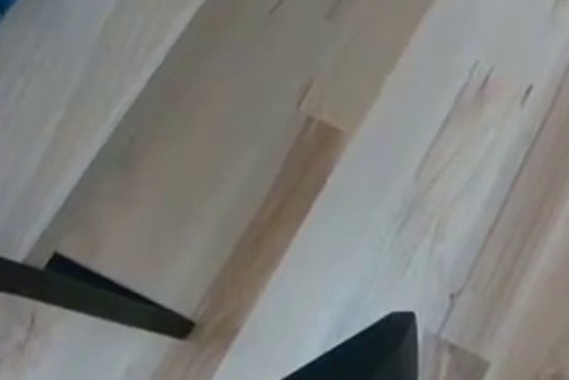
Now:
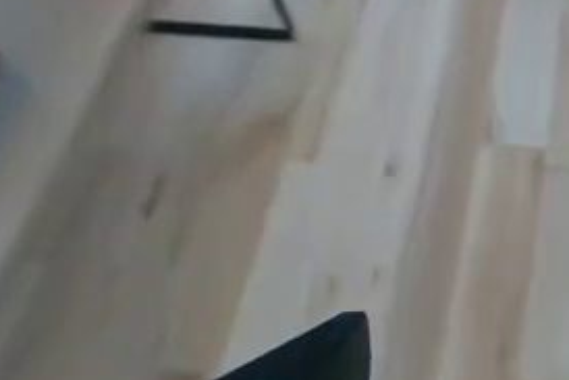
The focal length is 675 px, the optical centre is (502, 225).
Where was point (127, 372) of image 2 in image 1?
[274, 106]
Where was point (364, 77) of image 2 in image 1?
out of view
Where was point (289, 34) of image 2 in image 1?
out of view
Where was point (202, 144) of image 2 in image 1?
out of view
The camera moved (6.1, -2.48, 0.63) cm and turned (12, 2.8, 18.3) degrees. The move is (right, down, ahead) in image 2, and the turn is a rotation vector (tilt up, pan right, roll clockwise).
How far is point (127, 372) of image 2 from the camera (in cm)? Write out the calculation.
Same point in image 1: (274, 106)
Lens distortion: small
Corrected for the turn = (274, 106) rotated by (-12, -2.8, -18.3) degrees = (234, 329)
Shift in x = 234 - 127 = 107 px
Pixels from centre = 234 - 502 = -268 px
Depth = (focal length * move right - pixels from centre * move ahead) / shift = (675 * 6.1 - (-268) * 0.63) / 107 = (4117.5 - (-168.84)) / 107 = 4286.34 / 107 = 40.1 cm
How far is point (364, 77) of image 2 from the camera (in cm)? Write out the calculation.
Same point in image 1: out of view, so can't triangulate
Depth ≈ 49.3 cm
